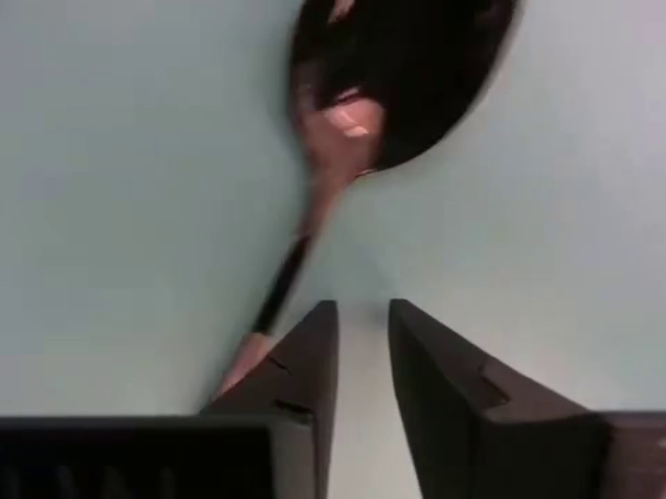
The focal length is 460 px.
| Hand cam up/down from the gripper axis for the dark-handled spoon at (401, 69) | Up. |
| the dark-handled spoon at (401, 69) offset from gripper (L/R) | 3 millimeters right. |
